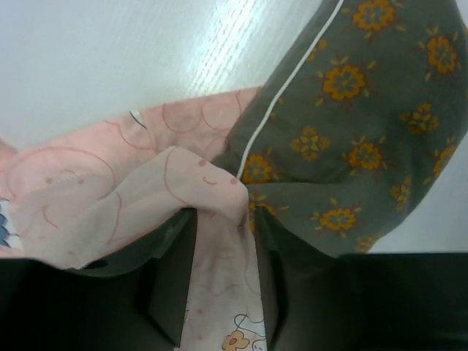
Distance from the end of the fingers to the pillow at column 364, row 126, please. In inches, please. 4.7
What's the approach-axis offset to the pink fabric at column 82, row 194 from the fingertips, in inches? 1.4
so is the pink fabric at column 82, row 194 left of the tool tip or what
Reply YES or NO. YES
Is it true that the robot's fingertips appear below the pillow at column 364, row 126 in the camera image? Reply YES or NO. YES
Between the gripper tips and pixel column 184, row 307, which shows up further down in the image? pixel column 184, row 307
